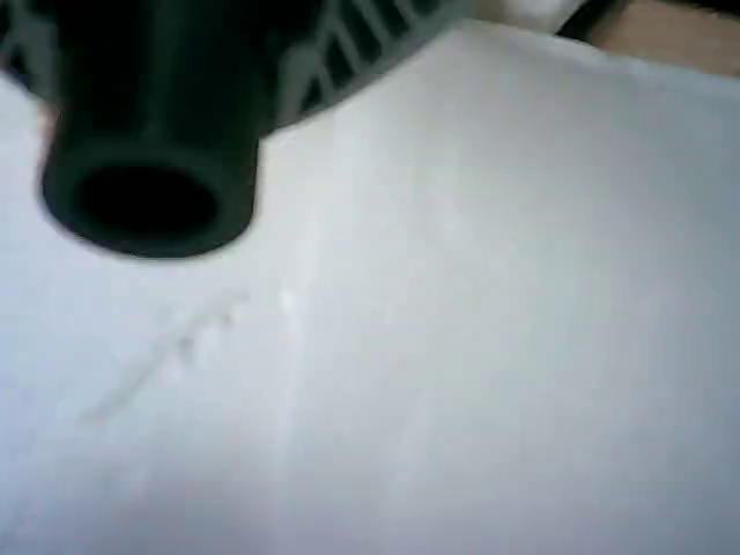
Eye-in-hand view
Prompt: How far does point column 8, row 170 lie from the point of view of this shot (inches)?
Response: Somewhere near 7.2 inches.

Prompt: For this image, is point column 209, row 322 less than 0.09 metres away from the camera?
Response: nope

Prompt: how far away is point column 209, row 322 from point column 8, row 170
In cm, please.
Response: Estimated: 8.8 centimetres.

